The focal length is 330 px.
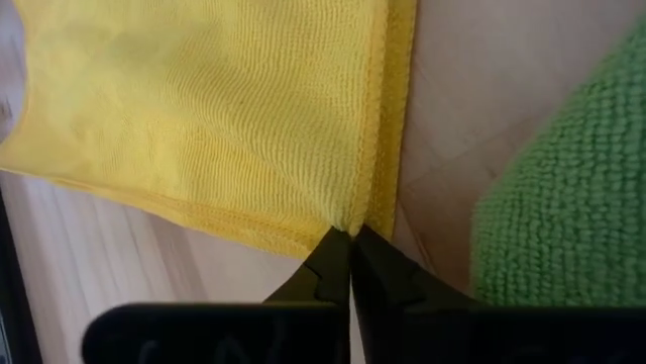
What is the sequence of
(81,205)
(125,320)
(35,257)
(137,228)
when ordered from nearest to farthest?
(125,320) → (137,228) → (81,205) → (35,257)

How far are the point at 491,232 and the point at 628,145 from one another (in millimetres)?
31

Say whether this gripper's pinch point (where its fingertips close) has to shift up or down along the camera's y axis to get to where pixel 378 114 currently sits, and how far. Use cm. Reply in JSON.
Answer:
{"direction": "up", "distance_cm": 4.0}

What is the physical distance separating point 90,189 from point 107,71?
71mm

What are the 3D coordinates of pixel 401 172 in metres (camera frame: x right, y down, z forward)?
(0.022, -0.004, 0.096)

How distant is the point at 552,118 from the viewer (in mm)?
73

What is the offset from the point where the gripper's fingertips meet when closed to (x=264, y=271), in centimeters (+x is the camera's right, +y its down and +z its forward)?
(-3.3, 1.3, 1.2)

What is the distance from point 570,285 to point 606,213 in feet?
0.054

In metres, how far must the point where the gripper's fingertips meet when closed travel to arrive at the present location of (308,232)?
0.016

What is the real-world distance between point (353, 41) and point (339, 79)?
1.2 cm

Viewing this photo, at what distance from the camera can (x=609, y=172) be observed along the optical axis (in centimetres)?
6.4

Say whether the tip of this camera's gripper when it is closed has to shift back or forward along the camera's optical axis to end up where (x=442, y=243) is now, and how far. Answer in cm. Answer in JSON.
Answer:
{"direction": "back", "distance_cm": 1.9}

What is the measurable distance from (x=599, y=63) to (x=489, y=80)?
0.069 feet

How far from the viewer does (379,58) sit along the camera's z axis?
9.6cm

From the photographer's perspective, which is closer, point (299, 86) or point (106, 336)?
point (106, 336)

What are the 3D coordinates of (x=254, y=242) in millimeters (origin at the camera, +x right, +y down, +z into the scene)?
(-26, 21, 121)

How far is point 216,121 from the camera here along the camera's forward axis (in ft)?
0.408

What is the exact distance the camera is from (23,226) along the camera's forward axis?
11.28 inches

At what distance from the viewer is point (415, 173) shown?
0.090 metres

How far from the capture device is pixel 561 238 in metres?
0.068

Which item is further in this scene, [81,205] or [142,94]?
[81,205]

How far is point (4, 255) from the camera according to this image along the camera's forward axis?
0.311m

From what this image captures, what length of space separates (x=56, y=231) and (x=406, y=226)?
10.70 inches

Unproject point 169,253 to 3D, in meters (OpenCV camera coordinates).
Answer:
(-0.076, 0.033, 0.159)

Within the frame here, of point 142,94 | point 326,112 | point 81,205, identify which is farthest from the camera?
point 81,205

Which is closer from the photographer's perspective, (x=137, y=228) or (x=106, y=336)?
(x=106, y=336)

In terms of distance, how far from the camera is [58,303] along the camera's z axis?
0.820 feet
